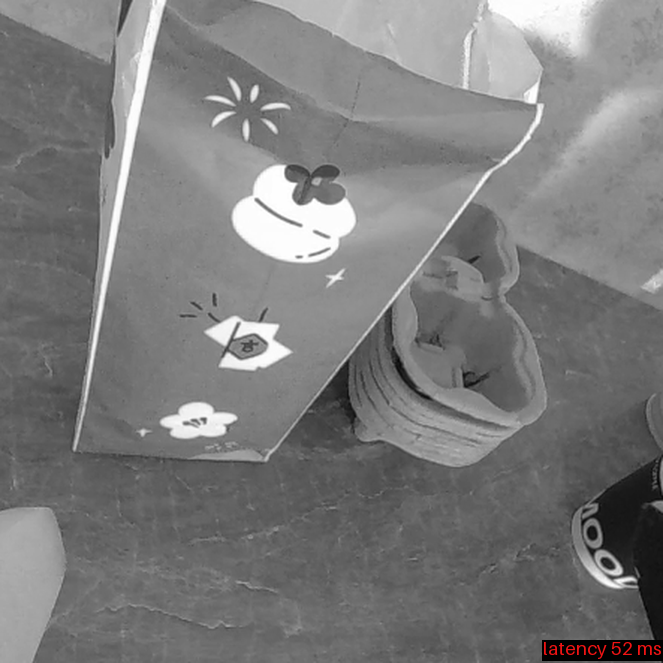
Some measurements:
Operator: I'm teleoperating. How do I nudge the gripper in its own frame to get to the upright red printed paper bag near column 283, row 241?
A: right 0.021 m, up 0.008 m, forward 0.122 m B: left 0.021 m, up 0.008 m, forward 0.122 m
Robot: B
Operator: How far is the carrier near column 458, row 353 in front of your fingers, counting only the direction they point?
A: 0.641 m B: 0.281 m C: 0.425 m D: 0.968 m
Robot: B
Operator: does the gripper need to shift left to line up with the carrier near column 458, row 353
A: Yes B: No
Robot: B
